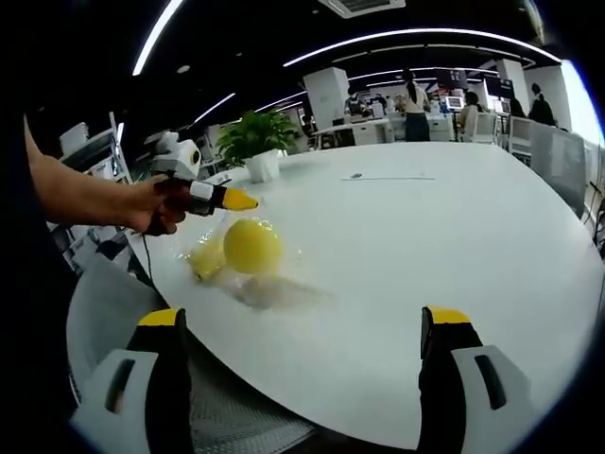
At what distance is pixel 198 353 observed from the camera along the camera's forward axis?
195 mm

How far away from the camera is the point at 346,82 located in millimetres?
4520

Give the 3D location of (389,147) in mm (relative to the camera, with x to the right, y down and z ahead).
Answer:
(442, -391, 902)

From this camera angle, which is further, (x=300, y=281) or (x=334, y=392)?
(x=300, y=281)

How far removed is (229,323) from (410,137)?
2.812 meters

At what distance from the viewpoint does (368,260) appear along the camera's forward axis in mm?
275

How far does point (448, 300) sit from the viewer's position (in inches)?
6.70

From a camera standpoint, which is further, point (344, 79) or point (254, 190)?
point (344, 79)

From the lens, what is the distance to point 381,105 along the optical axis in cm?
415.4

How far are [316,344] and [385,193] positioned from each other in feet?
1.259

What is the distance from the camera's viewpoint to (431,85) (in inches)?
163.34

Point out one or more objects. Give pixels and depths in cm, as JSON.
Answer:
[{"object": "plant", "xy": [253, 134], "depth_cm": 73.6}]

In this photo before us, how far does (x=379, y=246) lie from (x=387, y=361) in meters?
0.184

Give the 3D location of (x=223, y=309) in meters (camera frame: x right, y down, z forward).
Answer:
(-0.119, 0.128, 0.259)

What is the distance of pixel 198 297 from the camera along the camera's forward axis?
0.295 m

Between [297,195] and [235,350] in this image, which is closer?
[235,350]

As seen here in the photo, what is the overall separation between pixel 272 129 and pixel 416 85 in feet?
7.755

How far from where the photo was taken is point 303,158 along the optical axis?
1.156m
